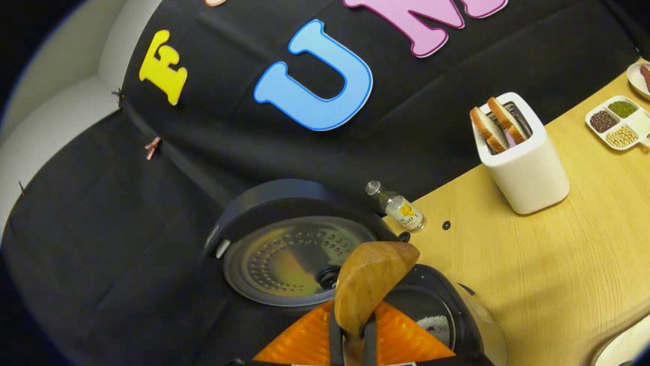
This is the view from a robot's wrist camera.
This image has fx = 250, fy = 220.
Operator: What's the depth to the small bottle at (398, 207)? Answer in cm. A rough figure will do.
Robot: 58cm
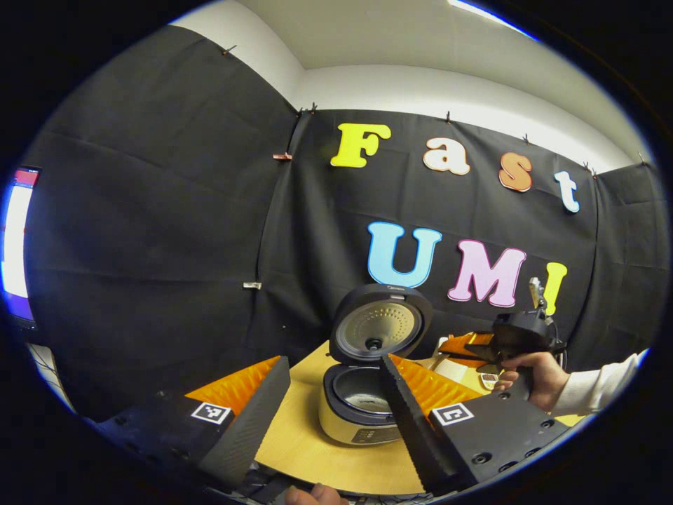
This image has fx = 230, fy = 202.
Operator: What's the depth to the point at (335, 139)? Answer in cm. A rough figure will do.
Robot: 106cm
